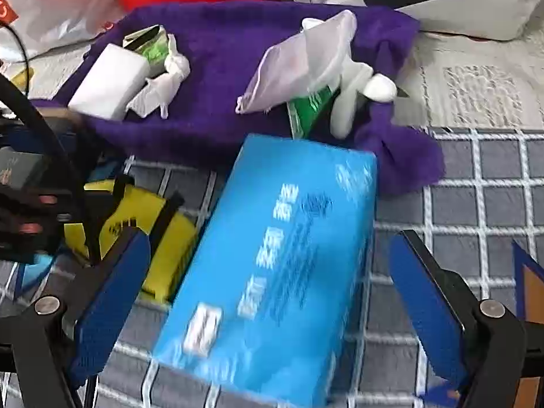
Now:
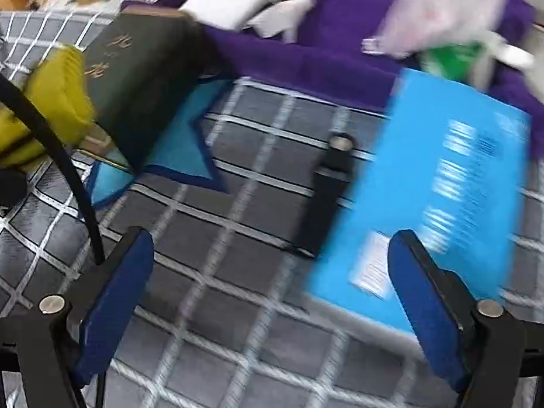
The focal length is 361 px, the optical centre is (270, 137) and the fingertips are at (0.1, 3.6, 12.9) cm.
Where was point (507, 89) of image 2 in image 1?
[368, 127]
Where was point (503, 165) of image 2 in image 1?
[331, 222]
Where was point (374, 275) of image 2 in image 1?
[201, 342]
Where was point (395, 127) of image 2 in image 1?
[227, 202]
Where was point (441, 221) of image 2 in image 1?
[260, 293]
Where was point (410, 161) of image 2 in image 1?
[239, 235]
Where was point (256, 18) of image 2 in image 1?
[133, 100]
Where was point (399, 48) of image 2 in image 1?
[266, 103]
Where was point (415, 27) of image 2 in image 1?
[279, 78]
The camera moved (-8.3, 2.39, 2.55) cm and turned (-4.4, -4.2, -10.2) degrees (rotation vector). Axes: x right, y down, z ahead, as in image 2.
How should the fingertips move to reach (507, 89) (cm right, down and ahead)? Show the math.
In image 1: (368, 127)
Lens distortion: too large to triangulate
Depth ≈ 22.5 cm
Right of the camera ≈ 17.7 cm
Down from the camera ≈ -3.6 cm
From the fingertips = (right, down, depth) - fingertips = (17.7, -3.6, 22.5) - (0.1, 3.6, 12.9) = (17.6, -7.2, 9.6) cm
Between the fingers? no
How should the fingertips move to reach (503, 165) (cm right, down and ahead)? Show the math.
In image 1: (331, 222)
Lens distortion: too large to triangulate
Depth ≈ 16.2 cm
Right of the camera ≈ 12.3 cm
Down from the camera ≈ 1.5 cm
From the fingertips = (right, down, depth) - fingertips = (12.3, 1.5, 16.2) - (0.1, 3.6, 12.9) = (12.2, -2.1, 3.3) cm
Between the fingers? no
